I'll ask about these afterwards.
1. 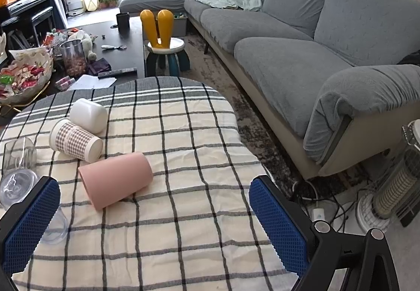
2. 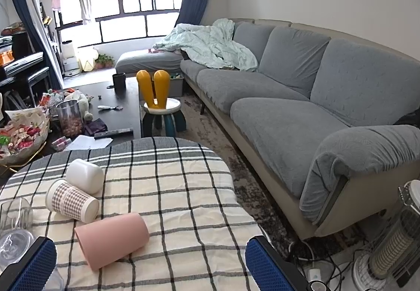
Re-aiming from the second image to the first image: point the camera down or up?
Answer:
down
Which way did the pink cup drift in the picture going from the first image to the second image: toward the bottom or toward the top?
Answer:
toward the bottom
